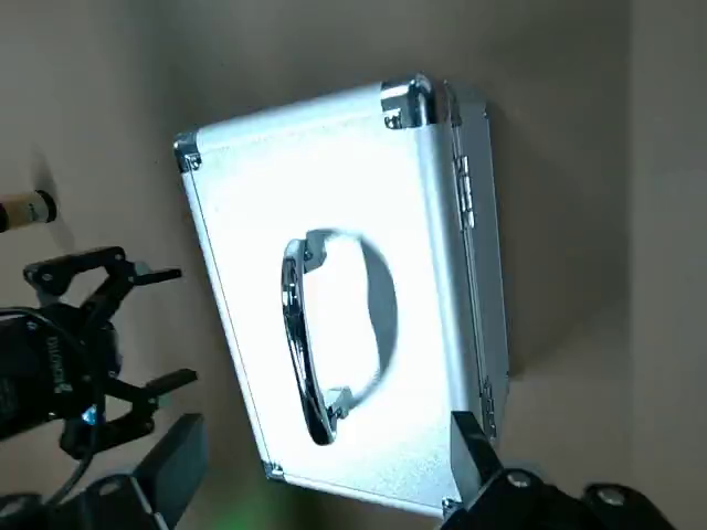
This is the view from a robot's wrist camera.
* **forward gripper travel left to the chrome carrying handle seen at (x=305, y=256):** 0.077 metres
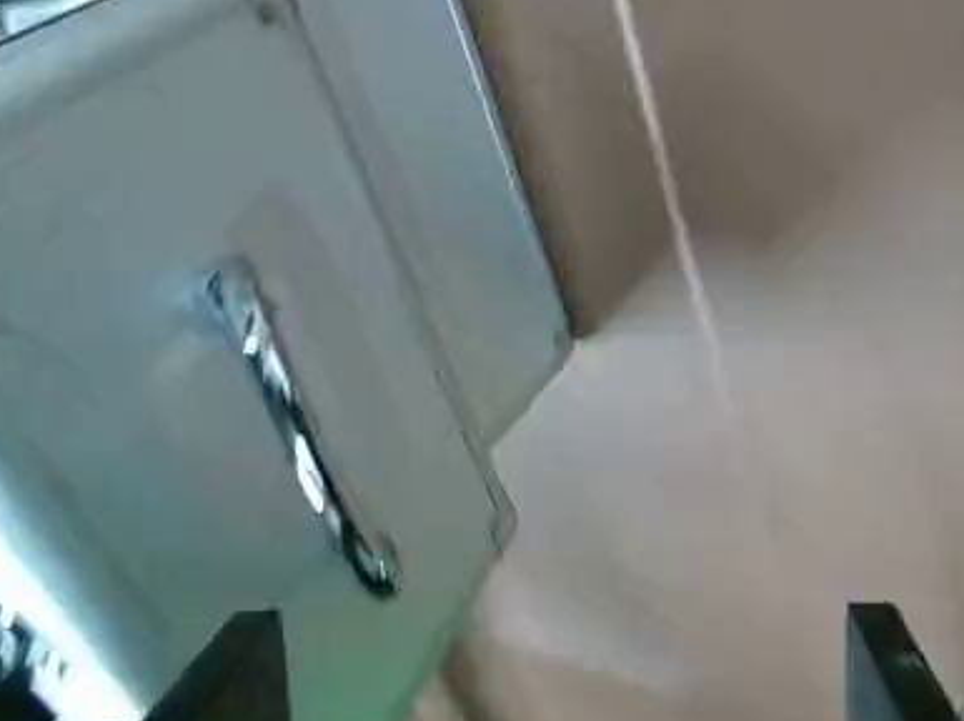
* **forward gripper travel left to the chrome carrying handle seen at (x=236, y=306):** 0.133 metres
